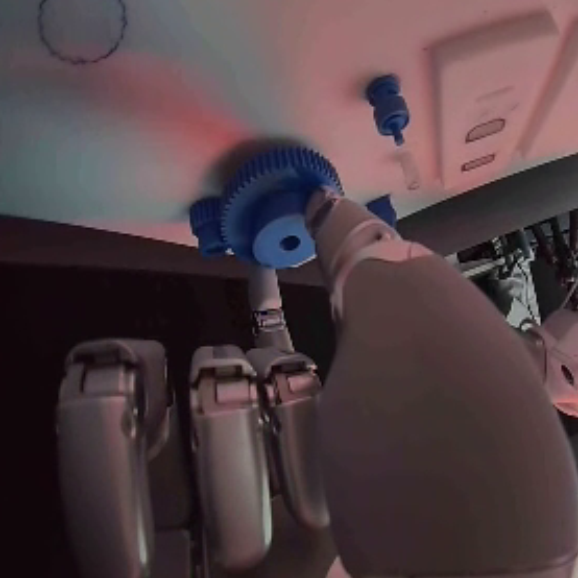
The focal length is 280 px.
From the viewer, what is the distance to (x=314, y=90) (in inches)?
3.79

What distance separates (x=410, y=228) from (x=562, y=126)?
0.186 m

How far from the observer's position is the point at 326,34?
7.5cm

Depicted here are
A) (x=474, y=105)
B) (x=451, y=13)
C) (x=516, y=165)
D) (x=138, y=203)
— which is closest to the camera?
(x=451, y=13)

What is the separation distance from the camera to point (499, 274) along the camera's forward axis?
3.960ft

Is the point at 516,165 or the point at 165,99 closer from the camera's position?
the point at 165,99

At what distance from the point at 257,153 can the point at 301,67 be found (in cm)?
4.3

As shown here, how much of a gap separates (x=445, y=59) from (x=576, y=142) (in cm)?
16.6

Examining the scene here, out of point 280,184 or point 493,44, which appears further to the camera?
point 280,184

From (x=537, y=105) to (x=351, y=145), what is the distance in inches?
4.20

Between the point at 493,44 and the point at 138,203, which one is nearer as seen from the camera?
the point at 493,44

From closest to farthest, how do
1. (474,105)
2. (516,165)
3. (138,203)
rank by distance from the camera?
(474,105) → (138,203) → (516,165)

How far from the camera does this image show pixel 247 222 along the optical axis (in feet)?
0.467

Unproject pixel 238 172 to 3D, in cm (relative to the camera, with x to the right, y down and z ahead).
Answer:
(-2.4, -4.3, 12.7)

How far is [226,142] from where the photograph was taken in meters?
0.111

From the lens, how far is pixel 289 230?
0.139 metres

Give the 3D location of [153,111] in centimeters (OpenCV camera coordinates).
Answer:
(-4.7, -4.8, 8.5)

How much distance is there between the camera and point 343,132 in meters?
0.122

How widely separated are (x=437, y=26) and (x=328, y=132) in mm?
60

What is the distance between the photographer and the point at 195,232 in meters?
0.146

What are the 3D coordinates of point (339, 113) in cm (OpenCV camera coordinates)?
(1.9, -6.0, 11.0)

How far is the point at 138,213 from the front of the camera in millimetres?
133

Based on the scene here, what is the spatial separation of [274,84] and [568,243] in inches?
31.97
